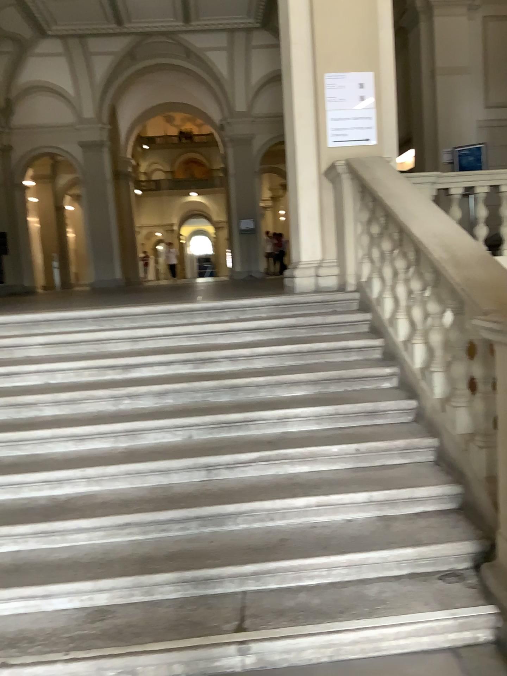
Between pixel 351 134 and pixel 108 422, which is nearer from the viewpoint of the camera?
pixel 108 422

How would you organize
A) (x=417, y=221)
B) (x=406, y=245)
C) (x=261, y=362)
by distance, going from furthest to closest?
(x=261, y=362) > (x=406, y=245) > (x=417, y=221)

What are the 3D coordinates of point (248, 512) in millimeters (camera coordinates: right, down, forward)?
(-20, 888, 2758)

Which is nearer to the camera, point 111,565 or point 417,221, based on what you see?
point 111,565

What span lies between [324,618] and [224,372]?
1.78 meters

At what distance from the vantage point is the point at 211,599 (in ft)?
7.87

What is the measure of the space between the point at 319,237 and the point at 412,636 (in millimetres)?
3354

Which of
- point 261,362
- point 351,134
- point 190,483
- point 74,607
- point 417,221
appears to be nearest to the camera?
point 74,607

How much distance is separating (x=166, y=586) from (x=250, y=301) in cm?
248

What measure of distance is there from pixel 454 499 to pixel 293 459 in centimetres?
83

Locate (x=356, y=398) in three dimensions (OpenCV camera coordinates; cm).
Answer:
(65, 42, 351)

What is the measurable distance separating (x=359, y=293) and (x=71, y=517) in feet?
8.76

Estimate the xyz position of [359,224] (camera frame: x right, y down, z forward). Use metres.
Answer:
(0.84, -0.84, 4.45)

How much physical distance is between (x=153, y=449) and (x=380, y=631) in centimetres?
153

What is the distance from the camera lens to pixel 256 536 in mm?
2631

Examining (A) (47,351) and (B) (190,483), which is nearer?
(B) (190,483)

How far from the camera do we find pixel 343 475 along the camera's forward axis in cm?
293

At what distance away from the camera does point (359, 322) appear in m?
4.23

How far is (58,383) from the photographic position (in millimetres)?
3643

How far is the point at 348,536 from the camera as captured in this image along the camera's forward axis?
2.60m

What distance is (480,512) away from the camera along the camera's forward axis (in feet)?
8.81

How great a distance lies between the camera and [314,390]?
3574 mm

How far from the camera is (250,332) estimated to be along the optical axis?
4.09m
